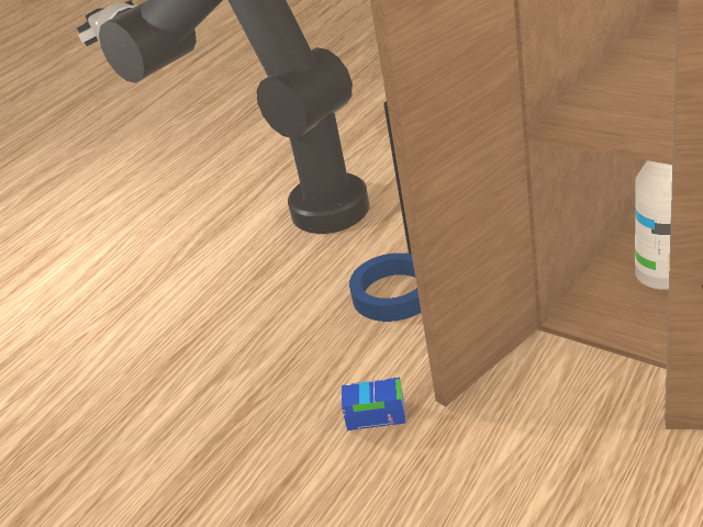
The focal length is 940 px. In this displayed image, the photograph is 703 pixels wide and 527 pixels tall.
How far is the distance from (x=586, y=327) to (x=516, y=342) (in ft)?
0.25

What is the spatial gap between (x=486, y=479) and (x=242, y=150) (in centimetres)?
78.7

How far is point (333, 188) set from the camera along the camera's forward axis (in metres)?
1.25

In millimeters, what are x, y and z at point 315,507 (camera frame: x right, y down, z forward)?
(-34, 230, 889)

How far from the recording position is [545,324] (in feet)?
3.39

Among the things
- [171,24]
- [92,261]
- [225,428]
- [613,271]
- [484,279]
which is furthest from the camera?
[92,261]

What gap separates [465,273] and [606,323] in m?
0.21

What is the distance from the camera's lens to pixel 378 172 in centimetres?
137.3

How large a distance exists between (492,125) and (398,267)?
0.33 meters

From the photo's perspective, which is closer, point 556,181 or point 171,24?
point 556,181

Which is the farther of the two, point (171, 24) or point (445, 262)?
point (171, 24)

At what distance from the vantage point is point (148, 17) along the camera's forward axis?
117.5 cm

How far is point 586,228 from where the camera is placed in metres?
1.07

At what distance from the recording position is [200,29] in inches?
77.99

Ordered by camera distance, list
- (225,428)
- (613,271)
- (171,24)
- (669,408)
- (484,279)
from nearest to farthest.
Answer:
1. (669,408)
2. (484,279)
3. (225,428)
4. (613,271)
5. (171,24)

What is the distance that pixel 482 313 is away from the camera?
95.0cm

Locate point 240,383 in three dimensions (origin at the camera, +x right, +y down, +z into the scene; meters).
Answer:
(-0.124, 0.134, 1.050)

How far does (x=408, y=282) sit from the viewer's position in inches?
45.16

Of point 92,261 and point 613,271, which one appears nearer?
point 613,271

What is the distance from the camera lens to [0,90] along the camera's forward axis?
1891 mm

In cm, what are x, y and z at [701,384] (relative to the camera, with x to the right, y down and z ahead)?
(31.5, 10.9, 84.9)

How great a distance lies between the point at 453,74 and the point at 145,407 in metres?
0.51

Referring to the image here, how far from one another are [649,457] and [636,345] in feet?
0.48
